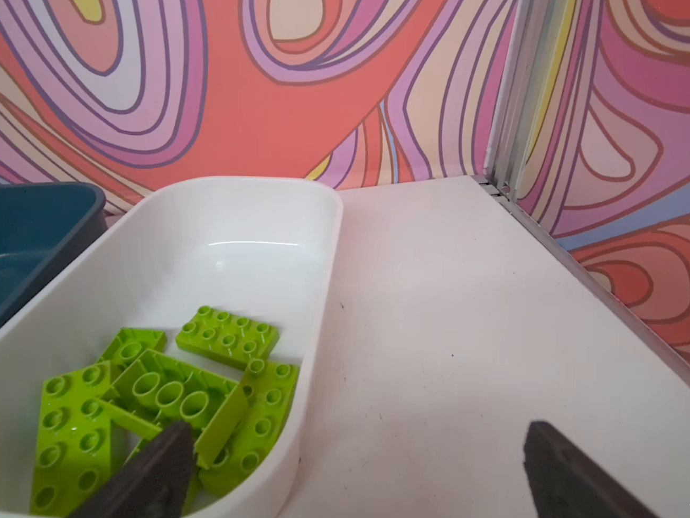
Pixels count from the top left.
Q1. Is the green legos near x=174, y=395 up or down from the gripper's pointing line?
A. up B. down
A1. B.

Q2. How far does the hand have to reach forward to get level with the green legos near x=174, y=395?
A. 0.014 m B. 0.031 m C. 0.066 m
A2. C.

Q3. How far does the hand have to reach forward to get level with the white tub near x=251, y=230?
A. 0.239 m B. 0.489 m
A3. A.

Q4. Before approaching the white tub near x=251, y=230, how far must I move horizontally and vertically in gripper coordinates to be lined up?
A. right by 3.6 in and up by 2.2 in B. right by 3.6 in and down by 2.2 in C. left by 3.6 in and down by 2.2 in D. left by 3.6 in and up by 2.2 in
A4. C.

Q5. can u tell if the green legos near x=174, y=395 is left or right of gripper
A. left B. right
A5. A.

